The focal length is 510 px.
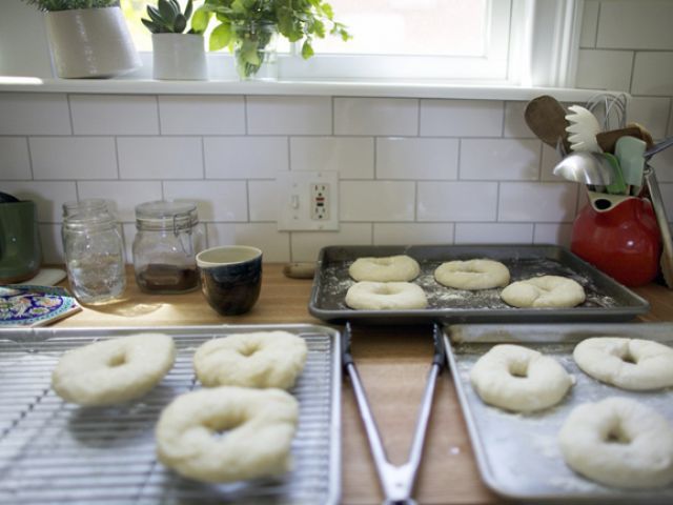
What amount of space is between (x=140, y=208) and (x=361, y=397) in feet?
2.09

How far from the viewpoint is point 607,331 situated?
0.77m

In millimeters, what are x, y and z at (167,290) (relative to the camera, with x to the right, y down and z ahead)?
(-319, 73, 971)

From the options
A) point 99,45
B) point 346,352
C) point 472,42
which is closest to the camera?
point 346,352

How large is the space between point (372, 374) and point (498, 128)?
2.08 feet

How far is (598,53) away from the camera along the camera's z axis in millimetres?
1053

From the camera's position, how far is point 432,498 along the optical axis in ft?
1.59

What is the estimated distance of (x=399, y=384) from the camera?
0.67 meters

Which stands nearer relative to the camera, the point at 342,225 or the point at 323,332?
the point at 323,332

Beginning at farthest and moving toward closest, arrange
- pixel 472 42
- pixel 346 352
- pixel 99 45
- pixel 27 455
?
pixel 472 42 > pixel 99 45 > pixel 346 352 > pixel 27 455

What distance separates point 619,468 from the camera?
1.59 feet

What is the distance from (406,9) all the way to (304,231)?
1.79 feet

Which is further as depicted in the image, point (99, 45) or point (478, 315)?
point (99, 45)

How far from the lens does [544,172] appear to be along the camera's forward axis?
3.59ft

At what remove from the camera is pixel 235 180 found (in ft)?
3.56

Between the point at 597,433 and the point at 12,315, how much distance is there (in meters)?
0.86

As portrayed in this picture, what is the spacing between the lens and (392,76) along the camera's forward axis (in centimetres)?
117

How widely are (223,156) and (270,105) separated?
0.47 feet

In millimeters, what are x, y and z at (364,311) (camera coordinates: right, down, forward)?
(42, 91, 783)

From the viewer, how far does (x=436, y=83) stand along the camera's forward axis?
115 centimetres

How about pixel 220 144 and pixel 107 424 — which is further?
pixel 220 144

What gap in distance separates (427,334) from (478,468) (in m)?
0.32

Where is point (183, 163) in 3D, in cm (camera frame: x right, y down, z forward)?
(-32, -18, 107)
